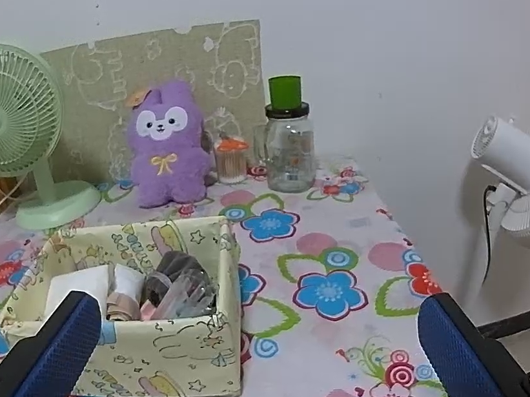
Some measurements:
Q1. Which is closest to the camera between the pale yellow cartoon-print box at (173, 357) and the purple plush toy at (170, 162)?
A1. the pale yellow cartoon-print box

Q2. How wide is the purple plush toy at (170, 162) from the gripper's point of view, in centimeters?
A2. about 12.3 cm

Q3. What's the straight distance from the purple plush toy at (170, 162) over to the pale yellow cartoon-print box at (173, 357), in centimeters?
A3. about 40.6 cm

